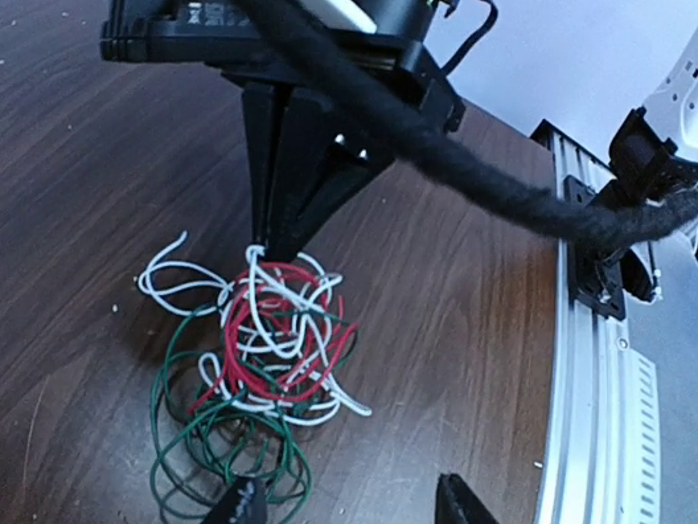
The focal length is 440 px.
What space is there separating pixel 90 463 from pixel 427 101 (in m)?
0.22

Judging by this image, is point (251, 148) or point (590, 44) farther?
point (590, 44)

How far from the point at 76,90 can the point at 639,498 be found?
549 millimetres

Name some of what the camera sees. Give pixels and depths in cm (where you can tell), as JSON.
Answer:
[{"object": "cables", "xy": [255, 371]}, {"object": "aluminium rail", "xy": [599, 437], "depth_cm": 27.6}, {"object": "thick black arm cable", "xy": [440, 152]}]

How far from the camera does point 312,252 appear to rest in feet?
0.95

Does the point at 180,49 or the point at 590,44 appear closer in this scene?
the point at 180,49

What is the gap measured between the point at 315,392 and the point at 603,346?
26.2cm

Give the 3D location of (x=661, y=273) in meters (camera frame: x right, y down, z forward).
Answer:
(0.383, 0.013, 0.454)

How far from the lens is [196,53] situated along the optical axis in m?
0.11

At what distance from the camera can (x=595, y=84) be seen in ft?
1.65

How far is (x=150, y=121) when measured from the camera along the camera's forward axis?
31.1cm

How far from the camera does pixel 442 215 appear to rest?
0.36 m

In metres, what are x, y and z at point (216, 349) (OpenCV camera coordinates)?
(-0.071, 0.047, 0.226)

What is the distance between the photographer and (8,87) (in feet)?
0.92

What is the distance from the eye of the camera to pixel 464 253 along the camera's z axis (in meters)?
0.34

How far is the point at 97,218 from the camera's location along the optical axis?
24.5cm

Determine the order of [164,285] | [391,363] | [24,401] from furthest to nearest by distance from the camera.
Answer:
1. [391,363]
2. [164,285]
3. [24,401]

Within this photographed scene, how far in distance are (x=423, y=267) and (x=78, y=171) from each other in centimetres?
25.2
